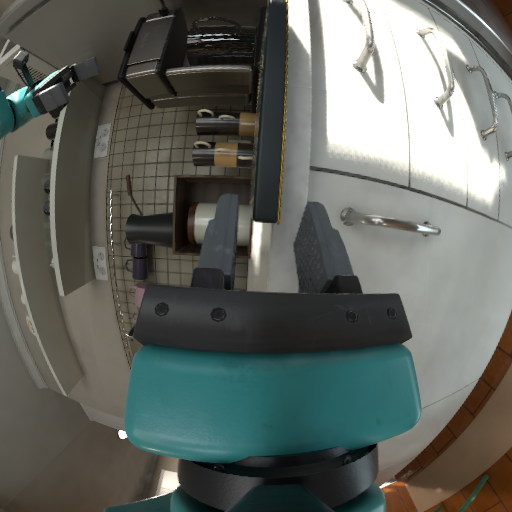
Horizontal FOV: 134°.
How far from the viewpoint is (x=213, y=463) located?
3.8 centimetres

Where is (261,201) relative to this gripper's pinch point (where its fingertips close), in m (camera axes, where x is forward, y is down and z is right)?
(0.007, -0.015, -0.004)

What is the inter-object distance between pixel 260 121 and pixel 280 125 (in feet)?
0.04

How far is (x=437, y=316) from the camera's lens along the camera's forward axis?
26.7cm

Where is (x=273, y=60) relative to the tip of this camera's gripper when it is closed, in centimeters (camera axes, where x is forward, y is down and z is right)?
(-1.6, -12.3, 0.5)

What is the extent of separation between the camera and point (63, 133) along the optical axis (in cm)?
46.2

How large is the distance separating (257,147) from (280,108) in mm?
33

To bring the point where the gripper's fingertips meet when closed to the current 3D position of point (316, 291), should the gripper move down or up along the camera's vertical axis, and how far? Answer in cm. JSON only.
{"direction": "down", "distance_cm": 3.6}

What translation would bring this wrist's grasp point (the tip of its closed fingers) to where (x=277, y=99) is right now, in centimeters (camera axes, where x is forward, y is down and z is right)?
(-0.8, -8.6, 0.7)

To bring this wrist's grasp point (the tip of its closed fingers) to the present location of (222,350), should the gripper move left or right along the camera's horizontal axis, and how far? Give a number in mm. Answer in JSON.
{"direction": "left", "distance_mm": 17}

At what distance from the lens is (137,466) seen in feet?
6.75

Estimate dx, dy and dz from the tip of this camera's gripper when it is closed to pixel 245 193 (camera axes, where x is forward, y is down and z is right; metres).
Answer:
(0.550, -0.180, -0.041)

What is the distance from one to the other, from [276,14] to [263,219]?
0.604 feet

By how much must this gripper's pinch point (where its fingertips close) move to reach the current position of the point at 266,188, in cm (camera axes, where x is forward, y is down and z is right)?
(0.5, -2.3, -0.1)

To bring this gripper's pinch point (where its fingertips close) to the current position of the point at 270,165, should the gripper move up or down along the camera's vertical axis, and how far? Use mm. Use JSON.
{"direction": "up", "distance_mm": 38}

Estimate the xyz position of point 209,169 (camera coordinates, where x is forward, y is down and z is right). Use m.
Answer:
(0.720, -0.307, -0.165)

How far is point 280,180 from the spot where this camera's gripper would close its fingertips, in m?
0.03

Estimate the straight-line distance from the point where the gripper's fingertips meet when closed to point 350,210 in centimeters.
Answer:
13.1

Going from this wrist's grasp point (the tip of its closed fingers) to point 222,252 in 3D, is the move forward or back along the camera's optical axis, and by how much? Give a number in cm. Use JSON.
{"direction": "back", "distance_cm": 4.4}

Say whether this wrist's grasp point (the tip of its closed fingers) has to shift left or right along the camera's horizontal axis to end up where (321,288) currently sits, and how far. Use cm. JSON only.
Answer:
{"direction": "right", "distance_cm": 2.0}
